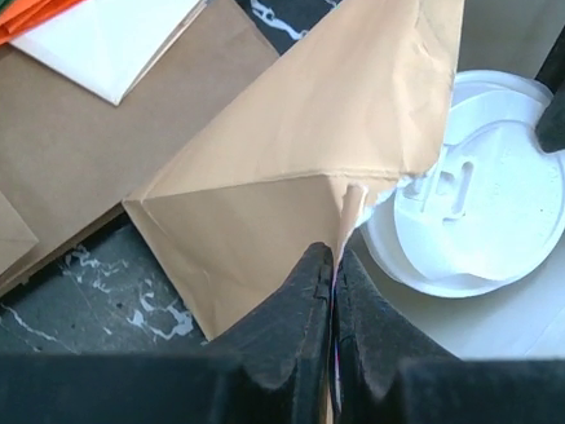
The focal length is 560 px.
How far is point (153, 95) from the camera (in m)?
0.369
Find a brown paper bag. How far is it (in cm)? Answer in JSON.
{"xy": [332, 126], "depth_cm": 15.6}
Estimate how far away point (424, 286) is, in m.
0.199
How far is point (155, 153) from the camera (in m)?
0.362
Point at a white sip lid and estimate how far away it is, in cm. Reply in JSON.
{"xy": [462, 230], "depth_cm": 19.8}
